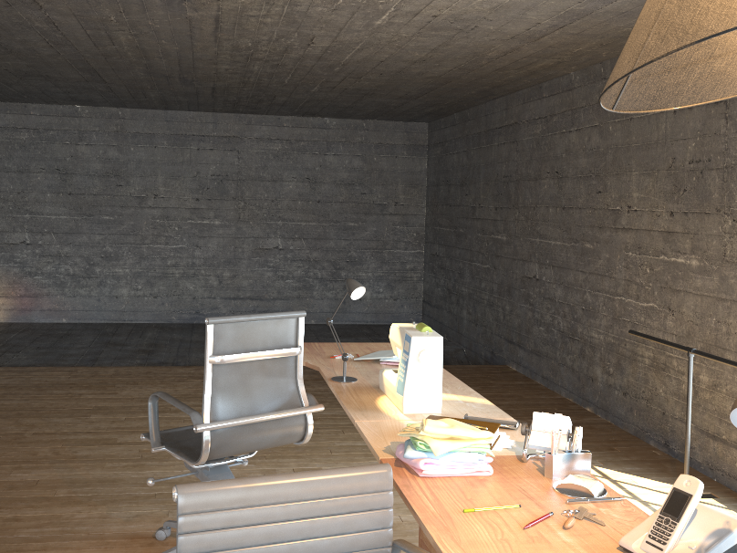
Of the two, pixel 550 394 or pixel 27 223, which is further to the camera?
pixel 27 223

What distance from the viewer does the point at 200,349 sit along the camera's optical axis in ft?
27.0

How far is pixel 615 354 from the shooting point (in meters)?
5.59

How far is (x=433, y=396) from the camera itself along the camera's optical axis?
9.10 feet

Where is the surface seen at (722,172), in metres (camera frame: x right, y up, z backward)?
(1.93, 0.57, -4.41)

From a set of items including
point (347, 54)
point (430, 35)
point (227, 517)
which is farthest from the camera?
point (347, 54)

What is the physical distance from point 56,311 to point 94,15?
5.69m

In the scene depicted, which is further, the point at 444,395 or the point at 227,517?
the point at 444,395

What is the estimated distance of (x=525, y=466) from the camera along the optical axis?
88.9 inches

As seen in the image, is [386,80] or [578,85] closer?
[578,85]

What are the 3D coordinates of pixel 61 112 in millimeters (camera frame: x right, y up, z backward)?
(-3651, 1944, -9361)

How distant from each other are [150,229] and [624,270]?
6.10 metres

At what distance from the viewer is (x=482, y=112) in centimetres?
823

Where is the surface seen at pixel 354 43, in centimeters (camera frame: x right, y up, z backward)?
(-9, 156, -528)

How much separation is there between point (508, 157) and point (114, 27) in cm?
390

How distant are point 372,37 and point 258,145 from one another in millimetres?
4963

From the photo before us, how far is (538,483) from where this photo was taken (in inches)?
83.9

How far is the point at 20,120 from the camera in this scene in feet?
30.4

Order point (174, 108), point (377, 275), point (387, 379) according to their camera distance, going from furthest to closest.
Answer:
point (377, 275) → point (174, 108) → point (387, 379)

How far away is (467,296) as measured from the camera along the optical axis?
868 centimetres

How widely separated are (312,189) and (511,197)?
10.9 feet

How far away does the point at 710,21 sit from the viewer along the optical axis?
3.33ft

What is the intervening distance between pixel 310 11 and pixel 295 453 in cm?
252
